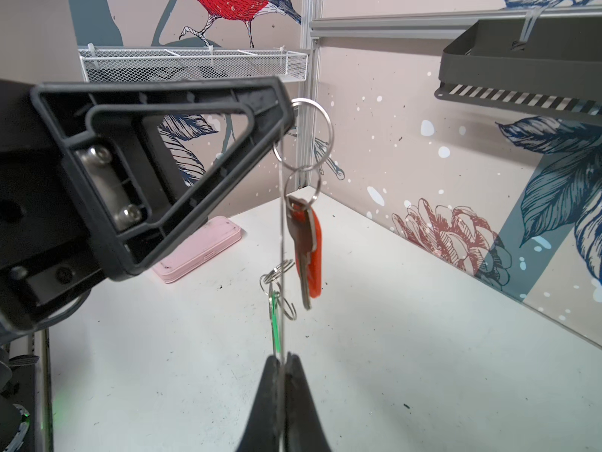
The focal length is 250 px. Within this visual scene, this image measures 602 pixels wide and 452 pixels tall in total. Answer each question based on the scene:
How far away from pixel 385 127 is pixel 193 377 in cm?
64.2

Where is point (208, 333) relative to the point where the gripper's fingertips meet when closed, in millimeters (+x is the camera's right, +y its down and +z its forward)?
(-150, 120, 327)

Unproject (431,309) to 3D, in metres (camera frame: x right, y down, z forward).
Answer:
(0.242, 0.145, 0.496)

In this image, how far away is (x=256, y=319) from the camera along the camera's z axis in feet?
1.47

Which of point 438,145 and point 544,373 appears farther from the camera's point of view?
point 438,145

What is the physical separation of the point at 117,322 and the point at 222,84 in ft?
1.61

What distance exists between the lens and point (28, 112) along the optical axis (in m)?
0.07

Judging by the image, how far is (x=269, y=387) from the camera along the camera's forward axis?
0.08 m

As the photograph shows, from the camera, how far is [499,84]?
0.34m

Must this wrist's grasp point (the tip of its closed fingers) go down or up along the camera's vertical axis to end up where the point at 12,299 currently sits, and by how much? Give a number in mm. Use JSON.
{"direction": "up", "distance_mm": 29}

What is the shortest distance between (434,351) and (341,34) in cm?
65.4

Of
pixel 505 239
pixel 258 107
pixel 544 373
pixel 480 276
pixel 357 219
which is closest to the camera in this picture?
pixel 258 107

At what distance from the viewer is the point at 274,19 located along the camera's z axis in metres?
0.62

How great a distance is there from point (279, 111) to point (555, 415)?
0.53 m

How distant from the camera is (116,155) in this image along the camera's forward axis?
0.290ft

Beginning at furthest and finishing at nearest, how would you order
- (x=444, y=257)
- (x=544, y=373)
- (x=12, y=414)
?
(x=444, y=257) → (x=544, y=373) → (x=12, y=414)

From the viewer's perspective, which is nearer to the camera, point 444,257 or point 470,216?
point 470,216

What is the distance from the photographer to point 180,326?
42.7 cm

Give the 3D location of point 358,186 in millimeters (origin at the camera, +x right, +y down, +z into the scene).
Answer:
(168, -110, 765)

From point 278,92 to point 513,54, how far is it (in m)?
0.51

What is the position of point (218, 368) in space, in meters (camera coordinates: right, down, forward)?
(-0.126, 0.202, 0.380)

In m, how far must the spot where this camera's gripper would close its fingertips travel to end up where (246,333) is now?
0.36

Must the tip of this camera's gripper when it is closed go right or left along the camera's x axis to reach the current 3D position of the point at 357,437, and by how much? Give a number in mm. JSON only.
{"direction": "right", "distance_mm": 78}

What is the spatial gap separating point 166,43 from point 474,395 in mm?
777

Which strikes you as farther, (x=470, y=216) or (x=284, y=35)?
(x=284, y=35)

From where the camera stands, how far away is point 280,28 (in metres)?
0.64

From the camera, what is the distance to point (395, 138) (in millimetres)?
641
